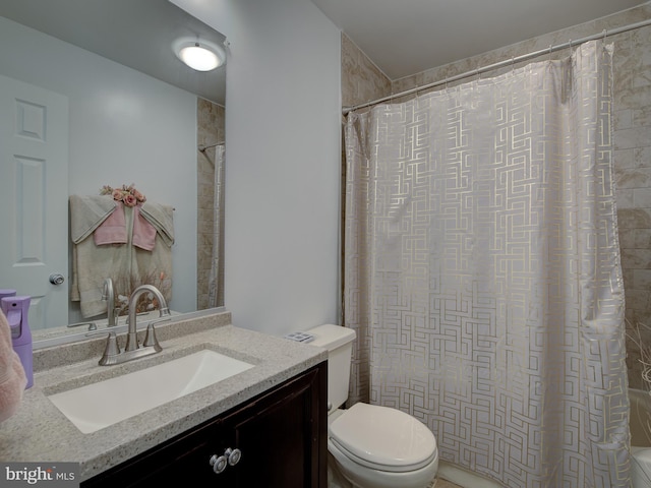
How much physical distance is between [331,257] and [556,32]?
2.04 m

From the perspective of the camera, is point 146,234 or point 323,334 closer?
point 146,234

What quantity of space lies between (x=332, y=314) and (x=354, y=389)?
47 centimetres

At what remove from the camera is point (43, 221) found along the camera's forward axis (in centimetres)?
86

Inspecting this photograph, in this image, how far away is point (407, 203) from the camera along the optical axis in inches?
70.0

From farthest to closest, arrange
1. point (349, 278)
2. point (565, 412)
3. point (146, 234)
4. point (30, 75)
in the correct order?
1. point (349, 278)
2. point (565, 412)
3. point (146, 234)
4. point (30, 75)

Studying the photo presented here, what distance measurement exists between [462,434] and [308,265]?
1162 mm

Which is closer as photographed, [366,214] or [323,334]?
[323,334]

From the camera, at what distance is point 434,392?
5.53ft

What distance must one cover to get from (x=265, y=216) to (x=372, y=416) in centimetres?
106

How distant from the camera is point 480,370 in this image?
5.13 feet

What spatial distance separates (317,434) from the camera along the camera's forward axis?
1004mm

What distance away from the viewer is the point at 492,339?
5.02 ft

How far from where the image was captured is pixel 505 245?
150 cm

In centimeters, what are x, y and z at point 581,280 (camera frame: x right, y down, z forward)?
(105, 15, 130)

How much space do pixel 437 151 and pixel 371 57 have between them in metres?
1.07

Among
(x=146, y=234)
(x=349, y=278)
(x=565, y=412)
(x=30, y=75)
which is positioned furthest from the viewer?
(x=349, y=278)

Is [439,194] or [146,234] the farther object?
[439,194]

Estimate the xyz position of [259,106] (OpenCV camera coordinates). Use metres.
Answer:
(-0.30, -0.63, 1.45)

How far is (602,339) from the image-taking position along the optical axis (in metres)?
1.25

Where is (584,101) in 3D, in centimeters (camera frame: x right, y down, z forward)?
(106, -59, 130)

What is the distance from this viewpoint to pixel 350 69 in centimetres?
208

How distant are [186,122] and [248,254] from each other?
58cm
